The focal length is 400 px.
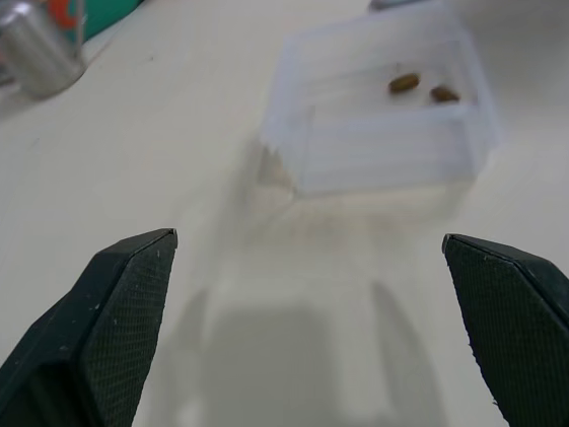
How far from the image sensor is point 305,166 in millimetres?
222

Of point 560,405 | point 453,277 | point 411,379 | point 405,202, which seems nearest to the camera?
point 560,405

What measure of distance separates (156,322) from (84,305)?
0.090 feet

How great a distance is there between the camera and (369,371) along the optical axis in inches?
5.90

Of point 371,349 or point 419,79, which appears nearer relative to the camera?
point 371,349

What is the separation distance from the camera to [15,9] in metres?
0.430

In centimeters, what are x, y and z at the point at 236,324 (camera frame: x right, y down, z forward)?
(-2.2, 5.0, 18.2)

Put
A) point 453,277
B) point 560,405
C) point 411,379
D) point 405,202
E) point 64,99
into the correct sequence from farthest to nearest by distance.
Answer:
point 64,99 → point 405,202 → point 411,379 → point 453,277 → point 560,405

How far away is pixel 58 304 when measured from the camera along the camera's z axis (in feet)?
0.215

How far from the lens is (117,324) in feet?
0.224

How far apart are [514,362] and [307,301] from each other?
0.110m

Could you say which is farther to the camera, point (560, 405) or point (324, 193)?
point (324, 193)

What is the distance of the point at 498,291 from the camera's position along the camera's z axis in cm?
8.0

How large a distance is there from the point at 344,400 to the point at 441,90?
0.185 m

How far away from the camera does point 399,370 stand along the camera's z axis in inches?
5.79

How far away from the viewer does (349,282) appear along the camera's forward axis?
0.180m

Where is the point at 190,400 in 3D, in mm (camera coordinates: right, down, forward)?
(-39, 77, 162)

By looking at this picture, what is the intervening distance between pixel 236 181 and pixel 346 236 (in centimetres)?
8.6

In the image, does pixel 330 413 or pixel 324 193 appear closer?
pixel 330 413

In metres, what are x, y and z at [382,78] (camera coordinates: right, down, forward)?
(0.067, -0.092, 0.275)

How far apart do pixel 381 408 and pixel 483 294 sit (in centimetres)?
7.5

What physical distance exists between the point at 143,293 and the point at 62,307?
1.9 cm

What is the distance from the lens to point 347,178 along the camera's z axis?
219 millimetres
